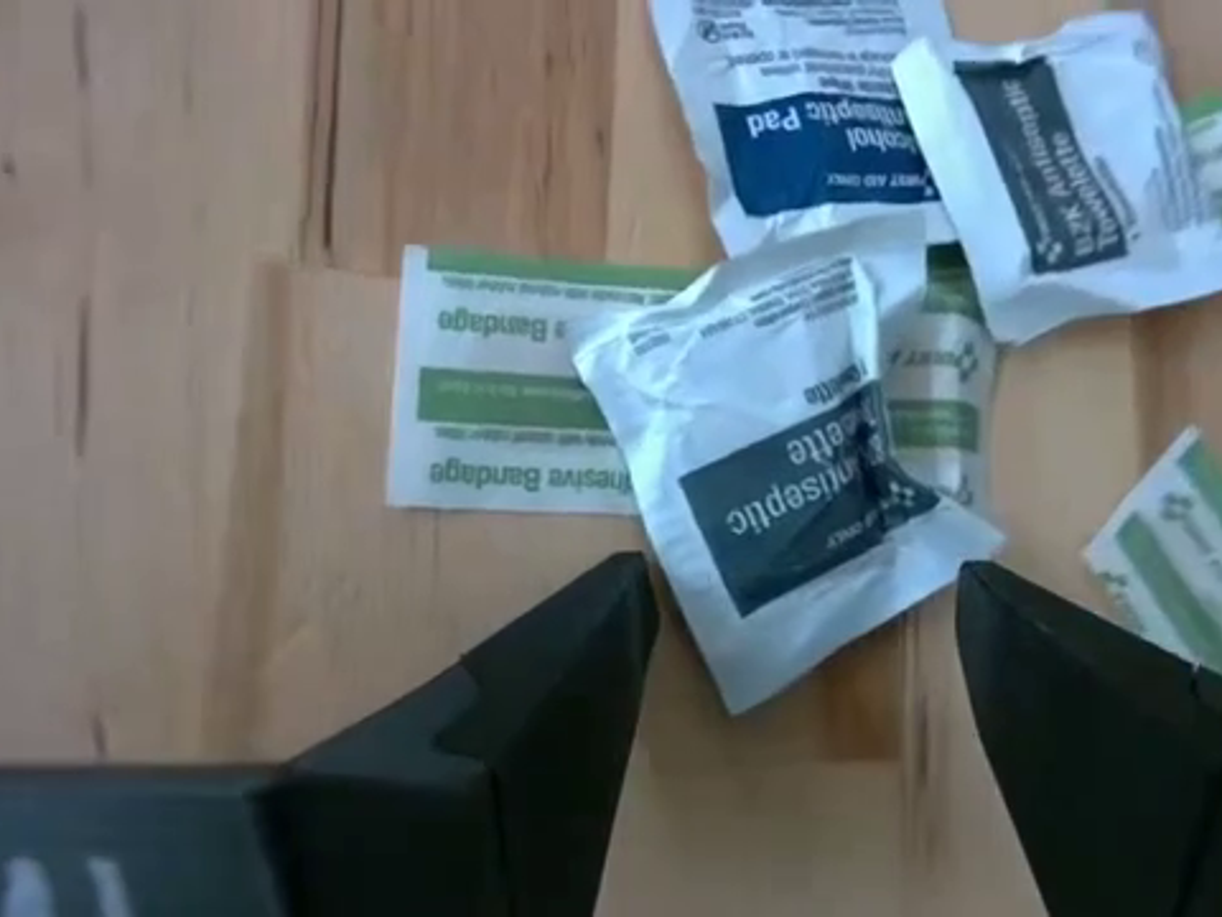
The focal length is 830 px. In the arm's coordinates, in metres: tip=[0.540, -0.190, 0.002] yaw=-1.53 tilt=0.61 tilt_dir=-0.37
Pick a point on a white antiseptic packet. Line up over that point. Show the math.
White antiseptic packet: pixel (782, 485)
Spot straight below the gripper: (809, 609)
Error right in the image: about -0.005 m
Error up in the image: about 0.016 m
Image right, in the arm's axes = (cos(yaw), sin(yaw)) = (cos(-1.53), sin(-1.53)) = (0.041, -0.999)
Image up, in the arm's axes = (-sin(yaw), cos(yaw)) = (0.999, 0.041)
Move = error right * image right + error up * image up = -0.005 * (0.041, -0.999) + 0.016 * (0.999, 0.041) = (0.016, 0.006) m
New position = tip + move = (0.540, -0.190) + (0.016, 0.006) = (0.556, -0.184) m
Length of the move = sqrt(0.016^2 + 0.006^2) = 0.017 m
Lined up before moving (within 0.02 m)? 0.017 < 0.02, so yes
